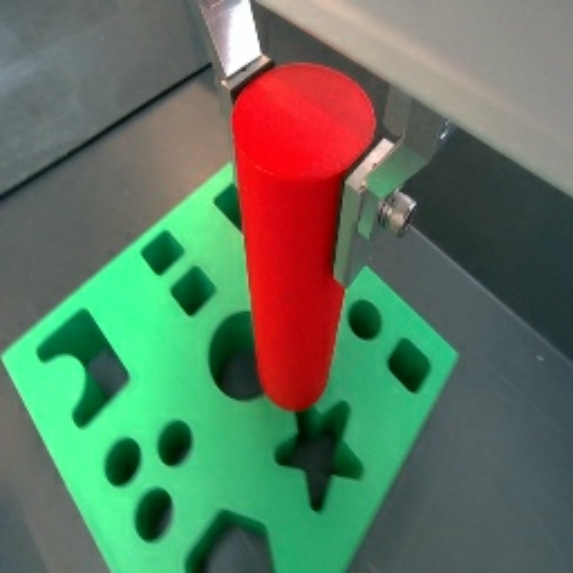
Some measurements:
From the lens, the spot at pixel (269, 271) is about 14.1 centimetres away.
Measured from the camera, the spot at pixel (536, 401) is 30.1 centimetres away.
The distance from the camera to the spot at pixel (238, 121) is 12.0 centimetres.
